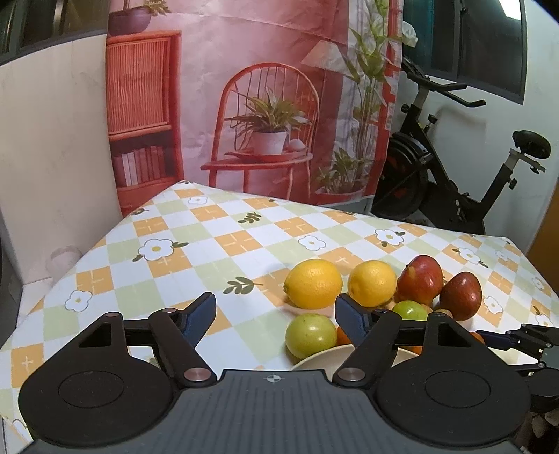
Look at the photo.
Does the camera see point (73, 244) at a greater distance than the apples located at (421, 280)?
yes
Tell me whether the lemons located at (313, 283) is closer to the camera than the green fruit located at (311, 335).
no
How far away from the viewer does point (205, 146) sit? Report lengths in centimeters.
The depth is 76.1cm.
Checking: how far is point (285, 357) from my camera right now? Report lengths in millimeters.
Maybe 232mm.
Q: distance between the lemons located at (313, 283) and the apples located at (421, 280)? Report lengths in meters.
Estimated: 0.135m.
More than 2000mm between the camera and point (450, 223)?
no
